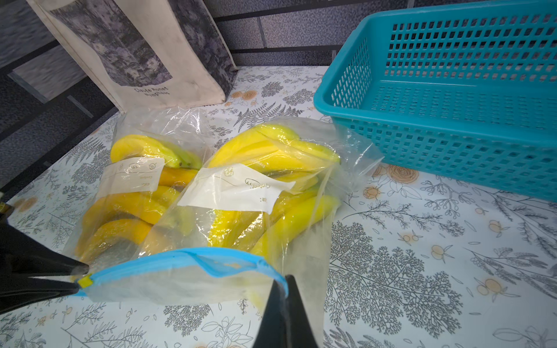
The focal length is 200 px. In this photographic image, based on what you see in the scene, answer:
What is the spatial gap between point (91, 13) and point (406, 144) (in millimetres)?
550

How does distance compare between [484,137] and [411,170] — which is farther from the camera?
[411,170]

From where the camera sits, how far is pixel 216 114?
19.10 inches

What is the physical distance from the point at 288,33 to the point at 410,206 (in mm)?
489

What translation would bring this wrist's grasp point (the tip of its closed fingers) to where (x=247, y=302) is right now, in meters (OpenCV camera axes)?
(-0.040, 0.089, 0.135)

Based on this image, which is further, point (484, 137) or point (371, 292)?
point (371, 292)

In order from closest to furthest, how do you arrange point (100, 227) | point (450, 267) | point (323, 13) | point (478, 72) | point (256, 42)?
point (450, 267)
point (100, 227)
point (478, 72)
point (323, 13)
point (256, 42)

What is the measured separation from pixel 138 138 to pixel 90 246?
0.167 metres

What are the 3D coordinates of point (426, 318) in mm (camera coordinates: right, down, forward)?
(138, 128, 186)

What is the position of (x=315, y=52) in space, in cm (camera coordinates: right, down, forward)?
(9.2, -30.6, 52.1)

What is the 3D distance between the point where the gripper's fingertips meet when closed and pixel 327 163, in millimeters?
152

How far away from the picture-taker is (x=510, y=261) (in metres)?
0.194

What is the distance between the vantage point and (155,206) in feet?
0.913

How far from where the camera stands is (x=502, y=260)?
0.196 m

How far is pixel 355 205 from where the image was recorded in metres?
0.266

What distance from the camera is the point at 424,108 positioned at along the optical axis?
33.5 cm

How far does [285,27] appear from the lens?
19.88 inches

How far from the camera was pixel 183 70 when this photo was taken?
45.1 cm

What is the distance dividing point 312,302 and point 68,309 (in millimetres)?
348

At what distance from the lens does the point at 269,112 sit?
0.436 m

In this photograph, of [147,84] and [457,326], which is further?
[147,84]

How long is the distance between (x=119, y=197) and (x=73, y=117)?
534 mm

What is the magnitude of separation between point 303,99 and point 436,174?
28.1 centimetres

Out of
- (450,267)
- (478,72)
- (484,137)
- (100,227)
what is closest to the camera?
(484,137)

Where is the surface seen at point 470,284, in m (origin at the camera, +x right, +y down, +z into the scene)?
(0.187, 0.100, 0.192)

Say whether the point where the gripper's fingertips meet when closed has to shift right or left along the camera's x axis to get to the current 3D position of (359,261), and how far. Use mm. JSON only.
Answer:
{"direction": "right", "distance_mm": 90}

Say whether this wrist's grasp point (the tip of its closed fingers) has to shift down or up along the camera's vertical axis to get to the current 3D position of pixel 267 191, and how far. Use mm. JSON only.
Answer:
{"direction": "up", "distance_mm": 35}
